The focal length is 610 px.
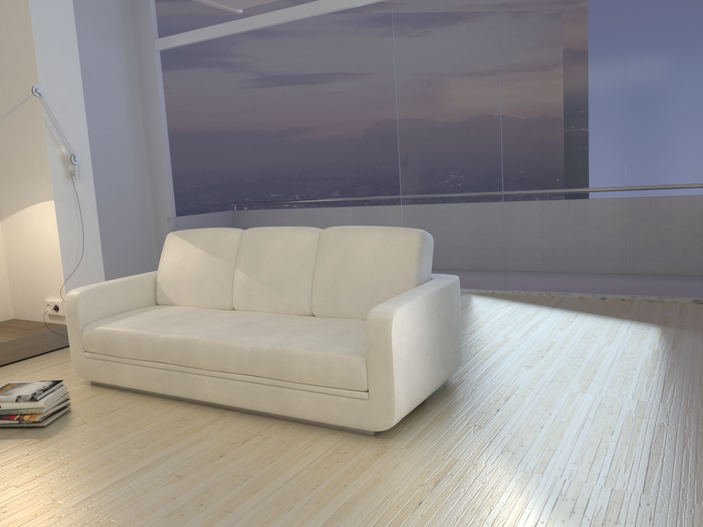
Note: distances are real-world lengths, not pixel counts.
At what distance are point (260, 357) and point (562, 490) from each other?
1.43 metres

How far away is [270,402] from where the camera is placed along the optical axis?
2.88 m

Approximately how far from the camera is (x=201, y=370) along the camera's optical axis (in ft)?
10.1

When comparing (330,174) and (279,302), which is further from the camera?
(330,174)

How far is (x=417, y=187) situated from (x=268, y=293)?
8.80ft

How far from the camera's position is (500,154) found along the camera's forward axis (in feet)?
17.5

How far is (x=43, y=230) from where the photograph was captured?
451 centimetres

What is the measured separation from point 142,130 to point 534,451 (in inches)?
253

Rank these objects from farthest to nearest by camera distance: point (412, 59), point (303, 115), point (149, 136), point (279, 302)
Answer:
point (303, 115), point (149, 136), point (412, 59), point (279, 302)

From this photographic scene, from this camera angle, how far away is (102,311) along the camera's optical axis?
367 cm

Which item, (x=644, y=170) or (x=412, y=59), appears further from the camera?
(x=412, y=59)

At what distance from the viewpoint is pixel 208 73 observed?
10.5m

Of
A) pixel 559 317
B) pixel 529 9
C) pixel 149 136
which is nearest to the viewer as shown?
pixel 559 317

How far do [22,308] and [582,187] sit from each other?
461cm

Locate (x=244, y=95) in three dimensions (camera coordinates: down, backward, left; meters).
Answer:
(-2.93, -10.64, 1.88)

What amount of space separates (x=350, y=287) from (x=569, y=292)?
273 cm

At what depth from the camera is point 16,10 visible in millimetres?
4292

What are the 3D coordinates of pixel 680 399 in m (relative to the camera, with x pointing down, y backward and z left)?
(0.64, -2.86, -1.54)

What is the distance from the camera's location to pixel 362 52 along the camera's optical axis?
35.7 feet

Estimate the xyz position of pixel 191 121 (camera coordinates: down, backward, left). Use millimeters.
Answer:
(-2468, -10548, 2765)

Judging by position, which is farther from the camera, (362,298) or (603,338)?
(603,338)

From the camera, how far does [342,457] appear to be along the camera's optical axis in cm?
247

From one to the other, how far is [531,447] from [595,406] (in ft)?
1.82
